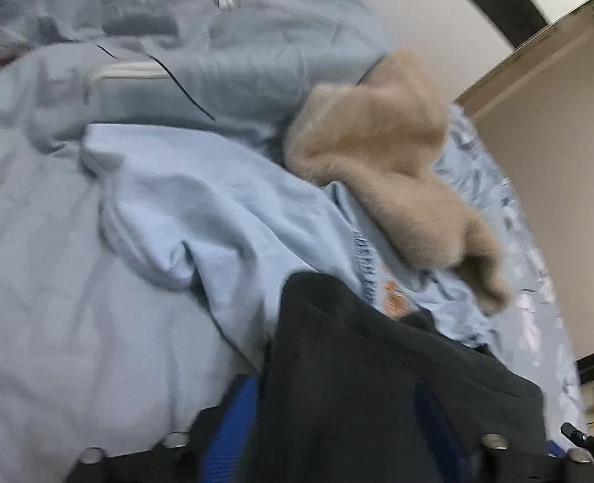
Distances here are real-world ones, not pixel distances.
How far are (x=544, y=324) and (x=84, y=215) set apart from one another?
0.827 m

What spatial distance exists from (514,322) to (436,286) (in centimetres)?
26.0

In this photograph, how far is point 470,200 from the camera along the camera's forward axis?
546 millimetres

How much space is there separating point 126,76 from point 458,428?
0.293m

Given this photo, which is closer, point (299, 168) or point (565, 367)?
point (299, 168)

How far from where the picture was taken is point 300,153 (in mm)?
282

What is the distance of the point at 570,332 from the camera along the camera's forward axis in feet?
4.060

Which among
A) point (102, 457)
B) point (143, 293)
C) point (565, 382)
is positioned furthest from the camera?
point (565, 382)

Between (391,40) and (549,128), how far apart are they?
2.592 m

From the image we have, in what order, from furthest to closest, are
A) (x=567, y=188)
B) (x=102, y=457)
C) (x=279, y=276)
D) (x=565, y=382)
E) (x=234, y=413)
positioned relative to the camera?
(x=567, y=188), (x=565, y=382), (x=279, y=276), (x=234, y=413), (x=102, y=457)

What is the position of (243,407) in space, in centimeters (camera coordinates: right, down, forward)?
(-1.8, 5.2, 8.8)

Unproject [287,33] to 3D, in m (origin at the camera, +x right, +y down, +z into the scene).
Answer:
(-0.016, -0.215, 0.267)

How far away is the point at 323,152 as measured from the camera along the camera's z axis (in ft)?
0.917

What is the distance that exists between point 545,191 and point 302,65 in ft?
7.737

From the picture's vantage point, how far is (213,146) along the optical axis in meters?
0.212

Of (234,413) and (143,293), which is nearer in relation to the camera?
(234,413)

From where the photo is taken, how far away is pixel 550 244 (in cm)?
158.0

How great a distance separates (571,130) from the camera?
1.602 m

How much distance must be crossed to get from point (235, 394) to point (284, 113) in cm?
26.4

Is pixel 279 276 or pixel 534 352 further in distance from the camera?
pixel 534 352

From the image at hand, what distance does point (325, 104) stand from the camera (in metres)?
0.279

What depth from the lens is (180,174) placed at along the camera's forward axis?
0.607 ft

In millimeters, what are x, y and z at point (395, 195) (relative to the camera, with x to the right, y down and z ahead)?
(88, -44, 271)
